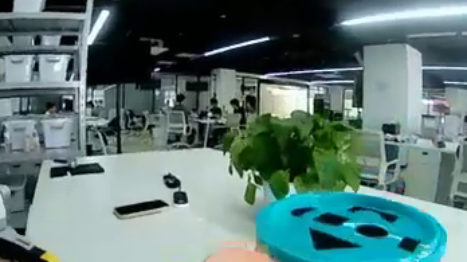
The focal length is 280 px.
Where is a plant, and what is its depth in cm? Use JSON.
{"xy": [303, 151], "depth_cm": 64.1}
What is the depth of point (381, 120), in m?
4.33
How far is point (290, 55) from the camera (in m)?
5.50
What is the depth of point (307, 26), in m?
4.45
